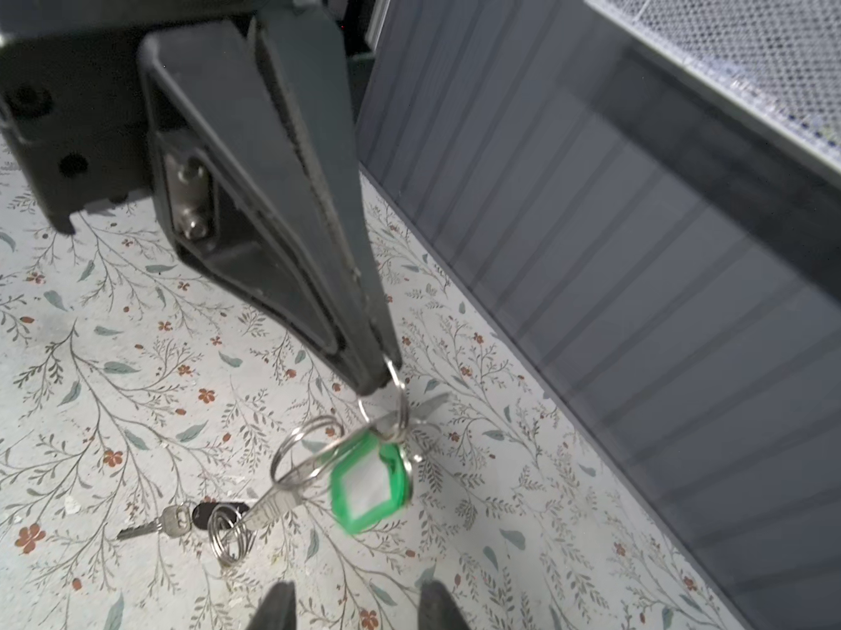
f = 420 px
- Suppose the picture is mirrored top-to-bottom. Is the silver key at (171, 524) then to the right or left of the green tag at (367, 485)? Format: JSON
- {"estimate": "left"}
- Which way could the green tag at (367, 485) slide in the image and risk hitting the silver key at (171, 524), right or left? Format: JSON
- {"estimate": "left"}
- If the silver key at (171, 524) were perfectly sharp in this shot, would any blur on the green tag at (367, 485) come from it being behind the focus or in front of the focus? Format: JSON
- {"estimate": "in front of the focus"}
